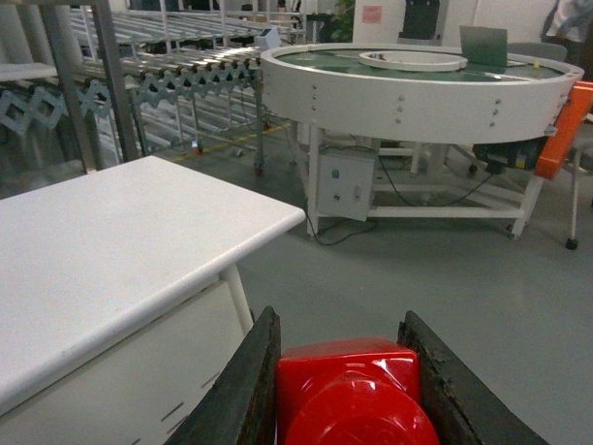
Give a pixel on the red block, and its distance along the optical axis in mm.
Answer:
(346, 395), 68 mm

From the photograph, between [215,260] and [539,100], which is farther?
[539,100]

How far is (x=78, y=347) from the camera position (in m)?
0.438

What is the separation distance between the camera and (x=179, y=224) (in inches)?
26.58

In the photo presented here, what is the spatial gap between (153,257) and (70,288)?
0.378 ft

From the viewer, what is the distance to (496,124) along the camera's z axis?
5.146ft

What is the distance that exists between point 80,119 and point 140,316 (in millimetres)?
1296

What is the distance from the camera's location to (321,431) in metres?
0.061

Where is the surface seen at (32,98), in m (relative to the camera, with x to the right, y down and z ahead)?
(-1.067, -0.502, 1.599)

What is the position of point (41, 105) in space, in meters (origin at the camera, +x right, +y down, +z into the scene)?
(-1.071, -0.492, 1.658)

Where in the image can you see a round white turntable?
(413, 80)

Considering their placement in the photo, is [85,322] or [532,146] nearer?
[85,322]

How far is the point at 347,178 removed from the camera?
182.0 cm

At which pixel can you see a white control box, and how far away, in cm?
(342, 184), 183.9 cm

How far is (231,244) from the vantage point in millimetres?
617

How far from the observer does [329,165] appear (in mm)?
1816

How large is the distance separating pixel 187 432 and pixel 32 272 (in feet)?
2.006

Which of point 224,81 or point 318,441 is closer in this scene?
point 318,441

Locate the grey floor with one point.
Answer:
[432, 274]

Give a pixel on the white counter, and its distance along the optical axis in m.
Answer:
(104, 244), 0.620 m

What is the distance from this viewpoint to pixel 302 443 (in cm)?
6.0
